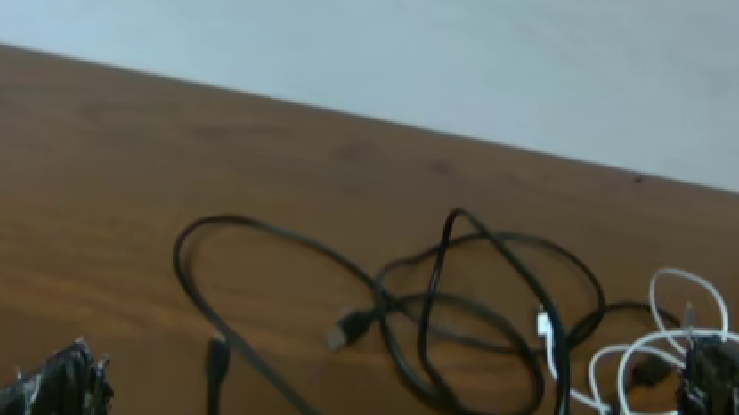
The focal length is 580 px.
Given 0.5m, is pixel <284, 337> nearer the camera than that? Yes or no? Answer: Yes.
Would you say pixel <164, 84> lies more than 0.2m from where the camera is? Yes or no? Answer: Yes.
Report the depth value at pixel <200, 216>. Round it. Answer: 0.43m.
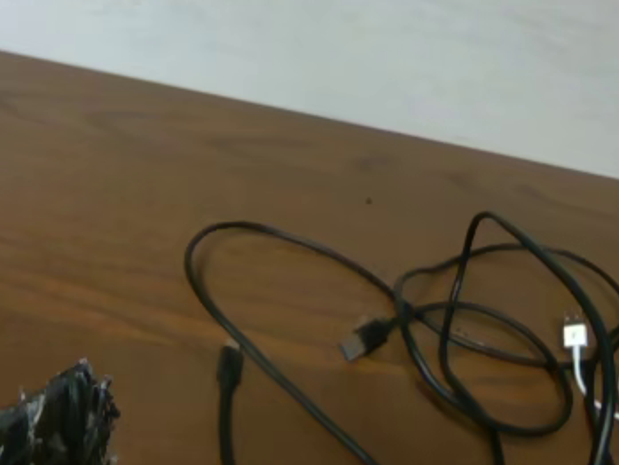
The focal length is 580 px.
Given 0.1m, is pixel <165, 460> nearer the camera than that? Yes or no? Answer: No.
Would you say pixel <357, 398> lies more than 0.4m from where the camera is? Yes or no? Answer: No.
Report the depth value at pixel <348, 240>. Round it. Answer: 0.43m.
